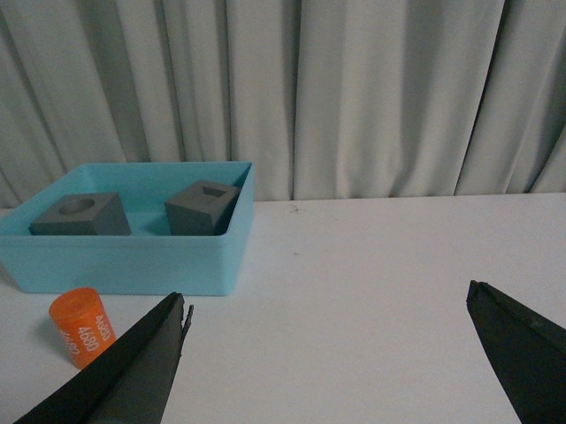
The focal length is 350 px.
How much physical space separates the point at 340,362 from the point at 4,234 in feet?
1.523

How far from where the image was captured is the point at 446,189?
2.293ft

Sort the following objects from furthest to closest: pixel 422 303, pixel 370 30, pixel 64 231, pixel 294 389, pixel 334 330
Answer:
pixel 370 30 > pixel 64 231 > pixel 422 303 > pixel 334 330 > pixel 294 389

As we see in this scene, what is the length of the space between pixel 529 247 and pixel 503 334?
0.580 m

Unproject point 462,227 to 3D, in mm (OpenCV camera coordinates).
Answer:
(311, 20, 611)

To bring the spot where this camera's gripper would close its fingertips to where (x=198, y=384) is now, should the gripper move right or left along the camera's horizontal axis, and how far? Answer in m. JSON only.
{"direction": "left", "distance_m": 0.097}

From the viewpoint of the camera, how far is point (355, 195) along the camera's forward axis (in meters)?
0.717

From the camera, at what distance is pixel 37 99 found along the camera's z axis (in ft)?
1.906

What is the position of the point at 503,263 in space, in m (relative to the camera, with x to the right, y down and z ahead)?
(0.331, 0.072, 0.525)

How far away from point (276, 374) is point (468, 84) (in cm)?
52.7

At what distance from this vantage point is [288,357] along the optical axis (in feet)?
1.297

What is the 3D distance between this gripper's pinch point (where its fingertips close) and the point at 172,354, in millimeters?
40

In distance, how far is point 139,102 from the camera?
57.8 cm

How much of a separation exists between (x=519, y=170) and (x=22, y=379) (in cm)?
84.6

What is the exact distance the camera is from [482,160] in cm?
65.3

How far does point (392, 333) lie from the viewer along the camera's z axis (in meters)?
0.420

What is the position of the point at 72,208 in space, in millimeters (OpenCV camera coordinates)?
(-325, -12, 537)

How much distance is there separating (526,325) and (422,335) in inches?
14.74

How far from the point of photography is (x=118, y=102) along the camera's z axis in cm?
60.9

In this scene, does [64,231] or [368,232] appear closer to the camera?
[64,231]

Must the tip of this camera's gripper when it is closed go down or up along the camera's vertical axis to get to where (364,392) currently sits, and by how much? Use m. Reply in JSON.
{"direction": "down", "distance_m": 0.157}

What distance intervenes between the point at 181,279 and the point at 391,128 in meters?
0.442

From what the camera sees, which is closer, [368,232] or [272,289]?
[272,289]

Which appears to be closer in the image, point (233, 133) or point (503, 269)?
point (503, 269)

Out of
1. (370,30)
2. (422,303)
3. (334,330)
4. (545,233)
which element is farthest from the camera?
(545,233)

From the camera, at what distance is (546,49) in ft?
1.750

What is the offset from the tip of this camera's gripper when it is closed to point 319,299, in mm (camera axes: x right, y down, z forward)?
(41, 89, 372)
